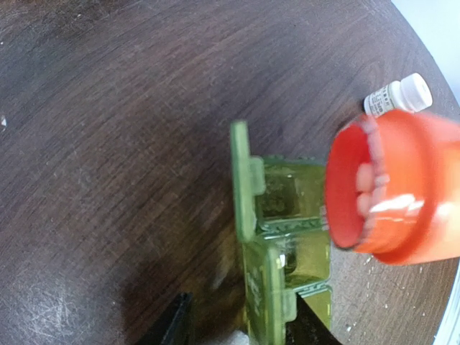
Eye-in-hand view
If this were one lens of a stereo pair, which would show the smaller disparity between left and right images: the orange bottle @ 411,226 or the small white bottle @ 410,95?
the small white bottle
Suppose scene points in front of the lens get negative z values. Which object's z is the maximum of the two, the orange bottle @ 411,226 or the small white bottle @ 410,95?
the orange bottle
